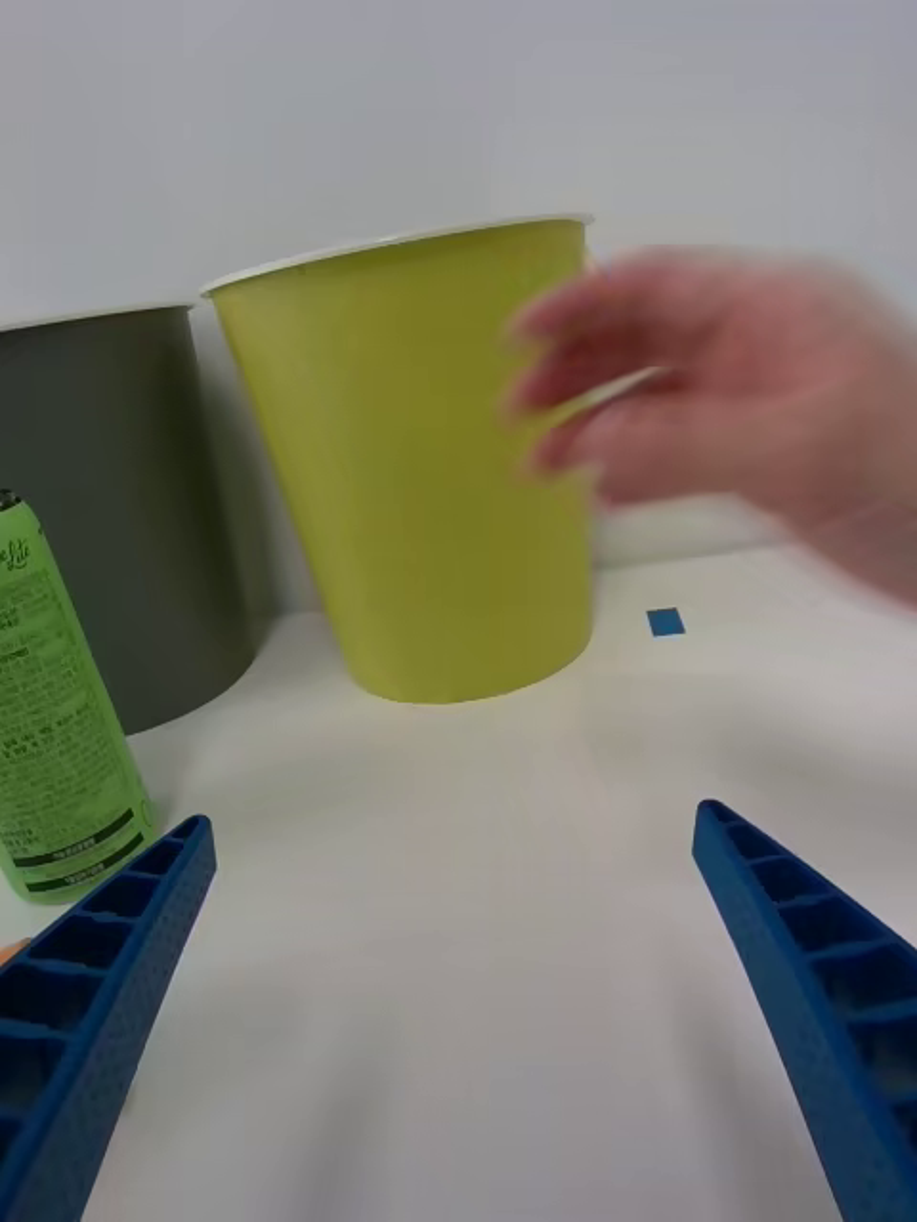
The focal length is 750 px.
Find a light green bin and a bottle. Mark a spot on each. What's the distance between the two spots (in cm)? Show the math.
Light green bin: at (426, 461), depth ≈ 35.7 cm
Bottle: at (58, 736), depth ≈ 29.4 cm
Offset in the image plane ≈ 18.8 cm
Depth offset = 35.7 − 29.4 = 6.3 cm
Distance = √(offset in the image plane² + depth offset²) = √(18.8² + 6.3²) = 19.8 cm
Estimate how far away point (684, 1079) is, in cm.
20.2
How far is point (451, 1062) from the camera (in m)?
0.219
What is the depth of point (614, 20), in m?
0.431
